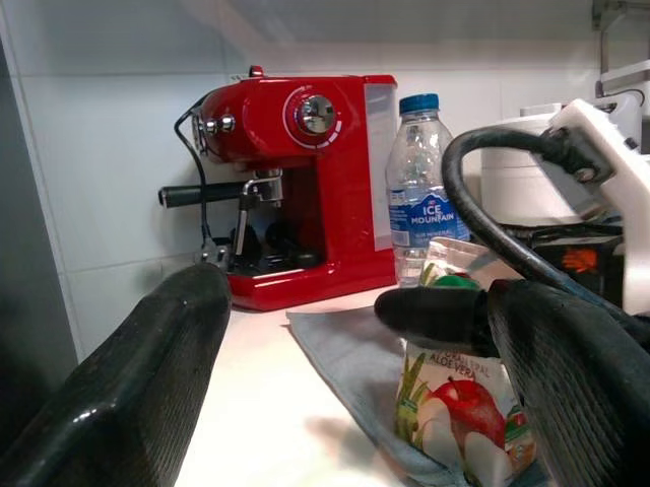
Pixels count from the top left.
Is point 476,135 in front of point 366,186, as seen from the camera?
Answer: yes
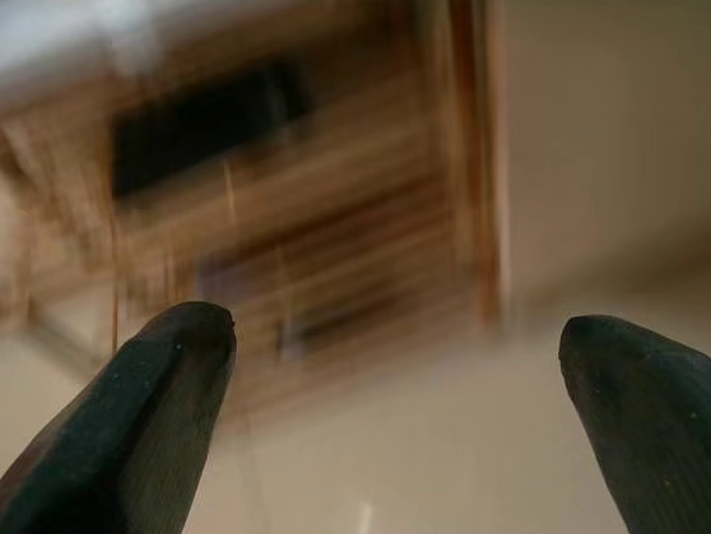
Is point 149,54 in front of point 461,437, as seen from the camera?
Answer: yes
